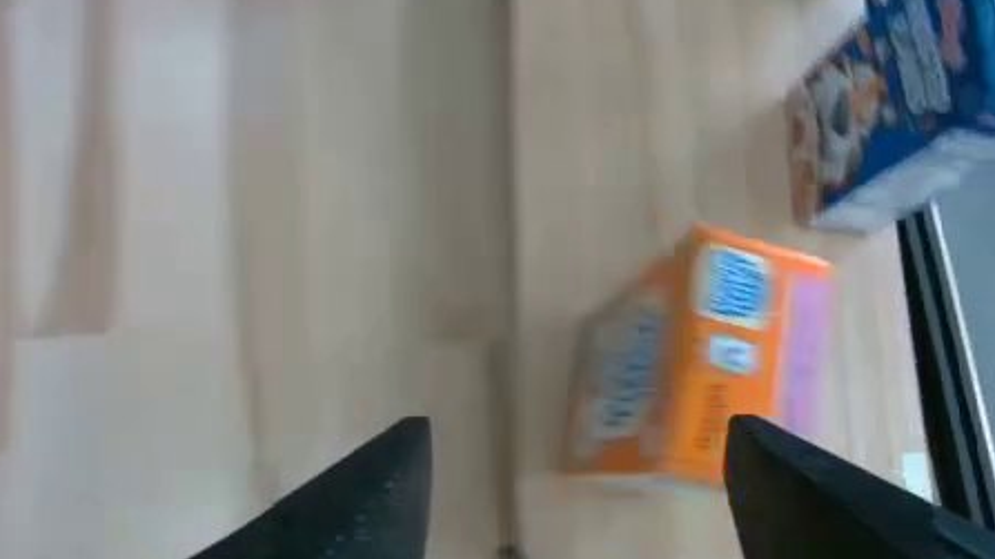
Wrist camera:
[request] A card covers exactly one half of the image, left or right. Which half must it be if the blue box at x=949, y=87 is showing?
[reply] Left.
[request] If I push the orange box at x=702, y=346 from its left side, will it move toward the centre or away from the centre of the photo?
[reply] Away from the centre.
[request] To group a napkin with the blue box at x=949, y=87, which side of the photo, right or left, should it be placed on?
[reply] Right.
